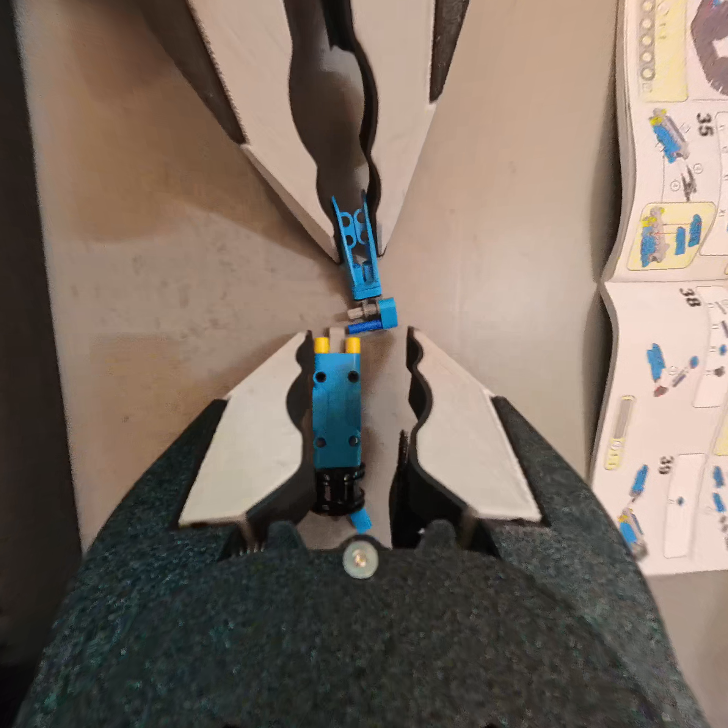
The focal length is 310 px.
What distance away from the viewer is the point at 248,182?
0.509 feet

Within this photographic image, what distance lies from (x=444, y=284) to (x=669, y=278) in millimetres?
125

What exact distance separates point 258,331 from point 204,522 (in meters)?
0.12

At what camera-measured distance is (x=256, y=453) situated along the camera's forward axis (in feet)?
0.25

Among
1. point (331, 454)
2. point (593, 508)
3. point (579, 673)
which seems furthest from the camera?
point (331, 454)

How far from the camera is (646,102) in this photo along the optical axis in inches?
6.00

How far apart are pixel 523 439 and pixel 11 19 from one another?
0.27 meters

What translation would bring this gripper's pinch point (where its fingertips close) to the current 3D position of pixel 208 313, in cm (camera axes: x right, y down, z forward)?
(-8.2, -1.2, 1.0)

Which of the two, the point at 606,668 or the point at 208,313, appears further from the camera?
the point at 208,313

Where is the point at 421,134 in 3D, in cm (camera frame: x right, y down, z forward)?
(2.1, -8.3, 11.1)

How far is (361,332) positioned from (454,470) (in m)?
0.10

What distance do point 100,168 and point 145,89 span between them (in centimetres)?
4.4

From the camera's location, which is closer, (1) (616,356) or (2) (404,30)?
(2) (404,30)

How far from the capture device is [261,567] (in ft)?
0.17

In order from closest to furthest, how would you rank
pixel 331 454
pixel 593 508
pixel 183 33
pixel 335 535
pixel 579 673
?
pixel 579 673, pixel 593 508, pixel 183 33, pixel 331 454, pixel 335 535

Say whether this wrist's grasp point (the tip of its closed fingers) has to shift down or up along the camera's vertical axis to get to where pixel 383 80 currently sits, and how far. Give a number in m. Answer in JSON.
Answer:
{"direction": "up", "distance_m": 0.075}

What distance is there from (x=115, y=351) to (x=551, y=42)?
0.28m

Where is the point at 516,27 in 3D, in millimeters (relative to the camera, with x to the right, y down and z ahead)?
(76, -168, 153)

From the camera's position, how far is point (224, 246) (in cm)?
15.8

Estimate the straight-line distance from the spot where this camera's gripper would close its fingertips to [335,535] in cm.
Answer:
12.3

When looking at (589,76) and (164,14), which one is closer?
(164,14)

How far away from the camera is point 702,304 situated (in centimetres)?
16.5

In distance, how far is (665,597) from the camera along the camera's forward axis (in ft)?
0.66

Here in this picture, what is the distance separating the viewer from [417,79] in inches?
3.87

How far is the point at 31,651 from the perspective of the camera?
6.32 inches

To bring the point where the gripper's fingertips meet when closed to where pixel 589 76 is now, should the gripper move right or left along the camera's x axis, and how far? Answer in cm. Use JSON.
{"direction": "right", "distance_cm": 11.7}

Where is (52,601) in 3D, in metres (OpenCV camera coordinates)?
(-0.166, 0.127, 0.163)
